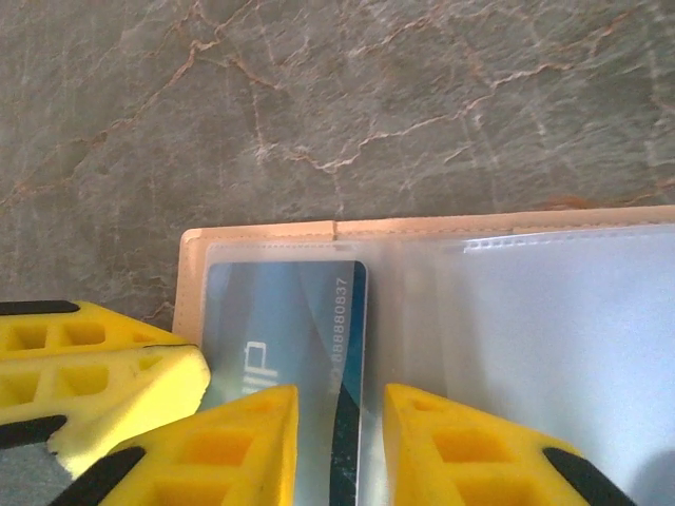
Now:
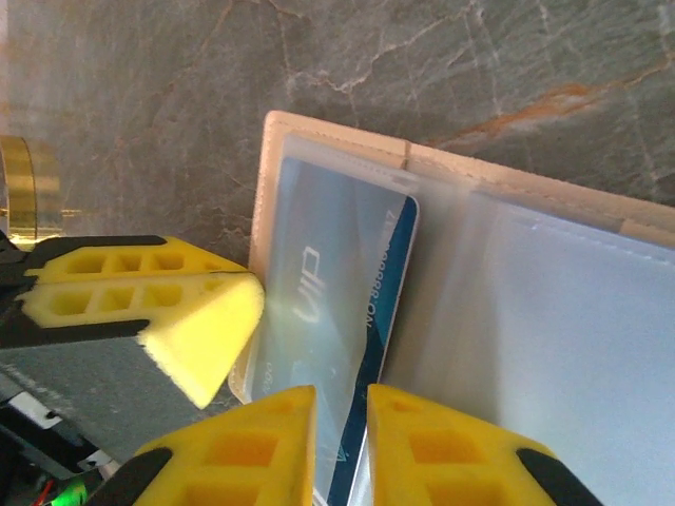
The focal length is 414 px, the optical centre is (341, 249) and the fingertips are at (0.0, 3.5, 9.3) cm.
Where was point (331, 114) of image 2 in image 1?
[310, 192]
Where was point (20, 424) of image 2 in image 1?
out of view
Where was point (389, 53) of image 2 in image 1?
[380, 140]
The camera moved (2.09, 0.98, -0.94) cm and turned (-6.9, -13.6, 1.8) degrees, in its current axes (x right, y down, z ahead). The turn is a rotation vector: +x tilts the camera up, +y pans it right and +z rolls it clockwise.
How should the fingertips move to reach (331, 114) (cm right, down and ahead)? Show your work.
Same point in image 1: (310, 192)
Lens distortion: small
With the camera's turn undone = (310, 192) rotated by (6.9, 13.6, -1.8) degrees = (407, 138)
Parallax in x = 407 - 331 = 76 px
Pixels from centre = 407 - 341 = 66 px
Depth = (focal length × move right - pixels from centre × move ahead) / parallax = (414 × 2.09 - 66 × (-0.94)) / 76 = (865.26 - (-62.04)) / 76 = 927.3 / 76 = 12.2 cm
Right of the camera = (x - centre x) × depth / focal length = (331 - 341) × 12.2 / 414 = -0.3 cm
Down from the camera = (y - centre y) × depth / focal length = (114 - 249) × 12.2 / 414 = -4.0 cm
From the fingertips = (right, down, depth) - fingertips = (-0.3, -4.0, 12.2) - (0.0, 3.5, 9.3) = (-0.3, -7.5, 2.9) cm
Would closing now pinch that exact spot? no
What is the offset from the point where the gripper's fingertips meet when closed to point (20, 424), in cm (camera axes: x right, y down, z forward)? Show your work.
Same point in image 1: out of view, so can't triangulate
Estimated depth ≈ 11.7 cm
Right of the camera = (x - centre x) × depth / focal length = (20 - 341) × 11.7 / 414 = -9.1 cm
Down from the camera = (y - centre y) × depth / focal length = (424 - 249) × 11.7 / 414 = 4.9 cm
From the fingertips = (right, down, depth) - fingertips = (-9.1, 4.9, 11.7) - (0.0, 3.5, 9.3) = (-9.1, 1.4, 2.4) cm
Would closing now pinch that exact spot? no
